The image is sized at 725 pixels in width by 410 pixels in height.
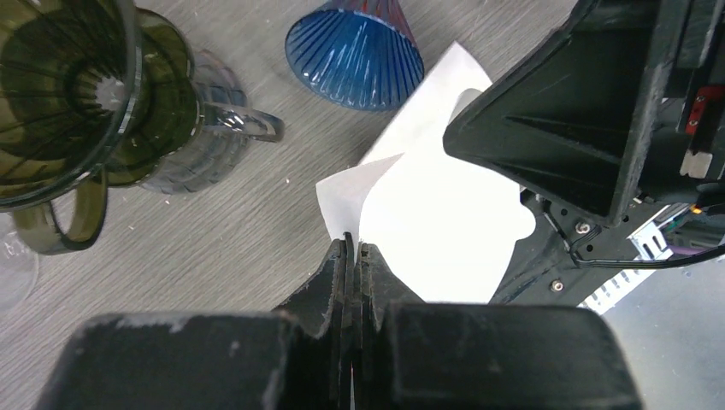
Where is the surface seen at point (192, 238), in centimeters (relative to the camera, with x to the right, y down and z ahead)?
(-13.5, 2.6, 29.3)

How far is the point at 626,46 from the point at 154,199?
303 mm

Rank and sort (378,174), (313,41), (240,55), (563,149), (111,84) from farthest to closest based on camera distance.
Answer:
(240,55)
(313,41)
(111,84)
(378,174)
(563,149)

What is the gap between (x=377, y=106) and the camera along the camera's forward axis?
28.9cm

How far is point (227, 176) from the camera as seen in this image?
0.941 feet

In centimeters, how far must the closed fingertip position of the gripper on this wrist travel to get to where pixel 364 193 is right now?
2.8

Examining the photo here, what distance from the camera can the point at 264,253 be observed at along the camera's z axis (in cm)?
29.9

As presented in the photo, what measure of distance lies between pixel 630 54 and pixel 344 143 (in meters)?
0.21

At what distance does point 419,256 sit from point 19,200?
15.3 cm

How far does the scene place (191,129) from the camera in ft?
0.62

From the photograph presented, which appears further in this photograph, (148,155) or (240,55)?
(240,55)

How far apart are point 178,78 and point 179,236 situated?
148mm

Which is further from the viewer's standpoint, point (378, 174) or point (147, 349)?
point (378, 174)

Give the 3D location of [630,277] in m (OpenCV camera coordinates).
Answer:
(0.241, 0.064, 0.329)

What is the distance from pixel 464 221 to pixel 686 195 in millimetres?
205

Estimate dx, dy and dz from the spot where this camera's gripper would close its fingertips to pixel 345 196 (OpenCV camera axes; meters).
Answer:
(-0.004, -0.022, 0.017)

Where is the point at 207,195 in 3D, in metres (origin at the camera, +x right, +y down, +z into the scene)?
(-0.123, -0.008, 0.291)

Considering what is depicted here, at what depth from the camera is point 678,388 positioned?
34.3cm

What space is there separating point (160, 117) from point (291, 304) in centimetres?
15.0

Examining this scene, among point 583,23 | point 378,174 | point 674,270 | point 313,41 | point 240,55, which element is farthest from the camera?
point 674,270

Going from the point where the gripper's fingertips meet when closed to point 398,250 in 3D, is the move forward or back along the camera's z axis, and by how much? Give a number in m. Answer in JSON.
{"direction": "forward", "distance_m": 0.021}

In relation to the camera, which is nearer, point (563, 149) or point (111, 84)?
point (563, 149)

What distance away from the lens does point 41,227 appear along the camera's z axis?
13.1 centimetres

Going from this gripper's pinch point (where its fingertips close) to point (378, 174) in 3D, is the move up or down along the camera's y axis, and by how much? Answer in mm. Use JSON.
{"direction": "up", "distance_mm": 33}

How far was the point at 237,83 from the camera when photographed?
0.27 metres

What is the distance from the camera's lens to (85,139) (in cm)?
17.4

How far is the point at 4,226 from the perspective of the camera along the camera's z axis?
0.28 m
